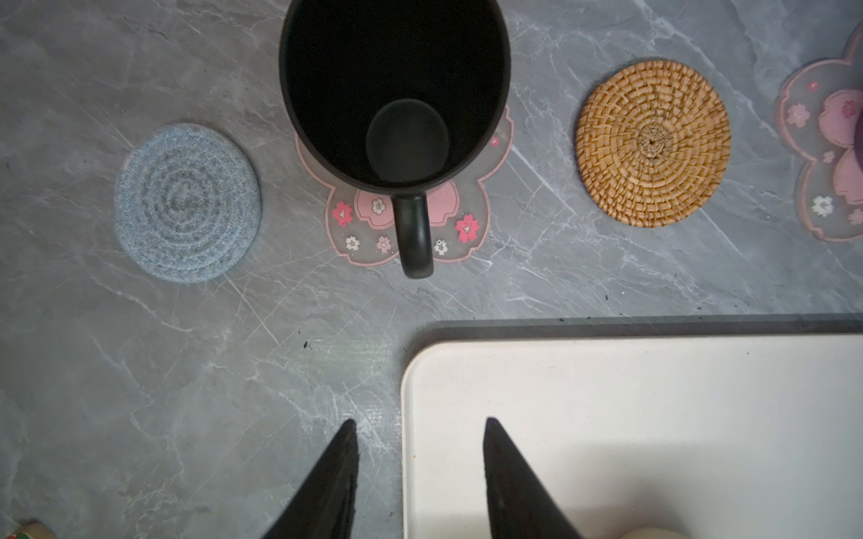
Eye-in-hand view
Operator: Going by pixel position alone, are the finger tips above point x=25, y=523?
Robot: Yes.
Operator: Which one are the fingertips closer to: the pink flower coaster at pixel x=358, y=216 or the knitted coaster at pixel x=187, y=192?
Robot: pink flower coaster
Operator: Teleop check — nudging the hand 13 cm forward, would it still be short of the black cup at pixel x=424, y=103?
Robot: Yes.
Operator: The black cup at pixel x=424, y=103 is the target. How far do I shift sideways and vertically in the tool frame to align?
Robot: Right 0.5 cm; up 8.6 cm.
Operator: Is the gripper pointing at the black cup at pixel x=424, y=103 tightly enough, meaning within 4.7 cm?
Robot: No.
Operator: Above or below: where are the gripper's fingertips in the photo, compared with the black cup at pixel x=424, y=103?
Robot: Below.
